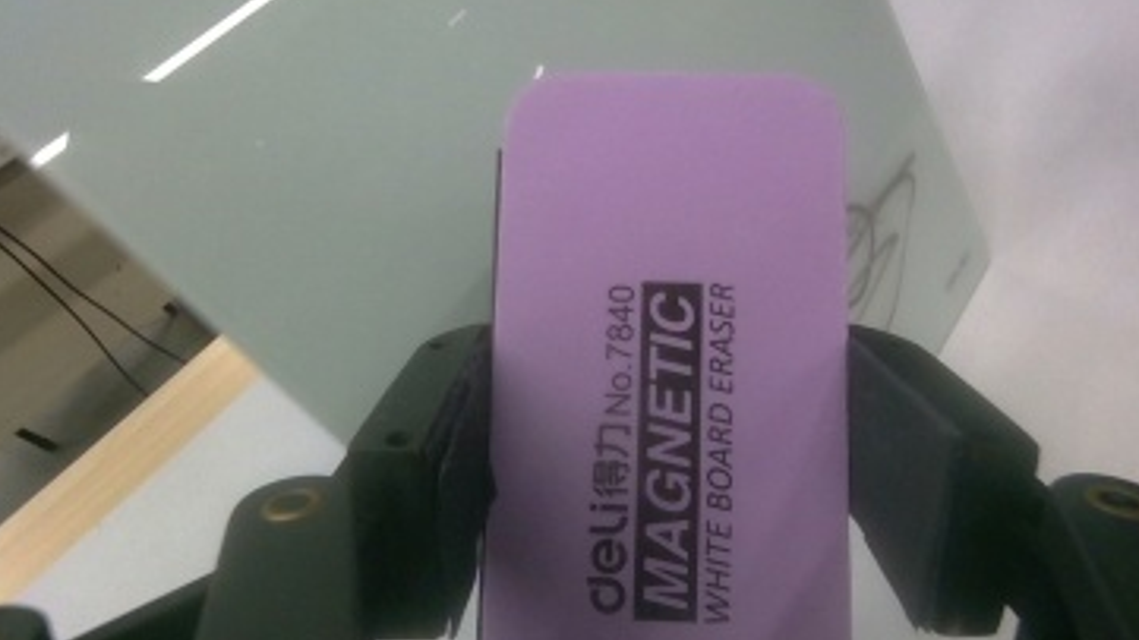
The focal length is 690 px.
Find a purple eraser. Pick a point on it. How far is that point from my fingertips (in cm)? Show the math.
Where the fingertips would meet: pixel (654, 379), depth ≈ 11.4 cm
Purple eraser: pixel (667, 603), depth ≈ 8.1 cm
Forward = object depth − fingertip depth = 8.1 − 11.4 = -3.3 cm
Right of the fingertips ≈ -0.1 cm
Down from the fingertips ≈ 2.4 cm
Straight-line distance = √(forward² + right² + down²) = √((-3.3)² + (-0.1)² + 2.4²) = 4.1 cm
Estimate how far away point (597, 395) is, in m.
0.085
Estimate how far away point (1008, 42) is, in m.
0.358
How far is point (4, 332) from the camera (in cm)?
107.1
